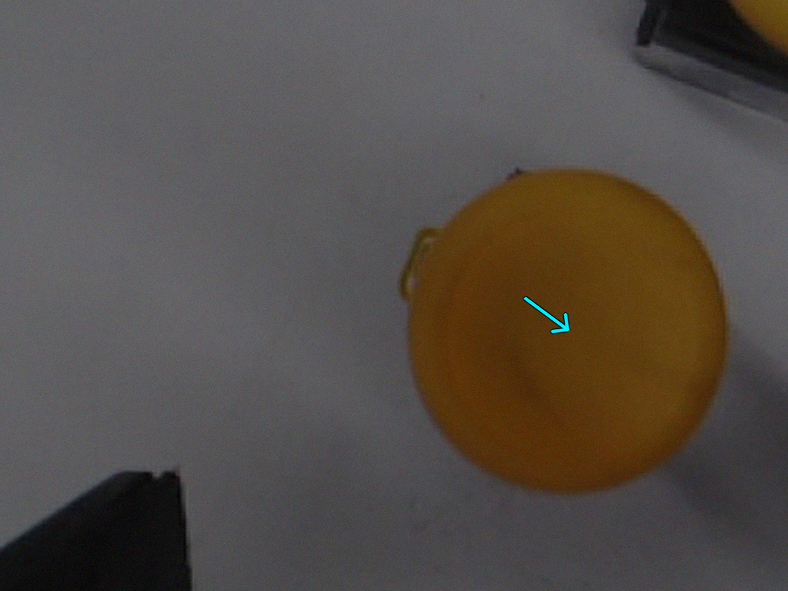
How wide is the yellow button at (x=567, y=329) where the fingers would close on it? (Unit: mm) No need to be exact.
About 38 mm
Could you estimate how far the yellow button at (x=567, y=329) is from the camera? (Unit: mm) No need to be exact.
About 119 mm
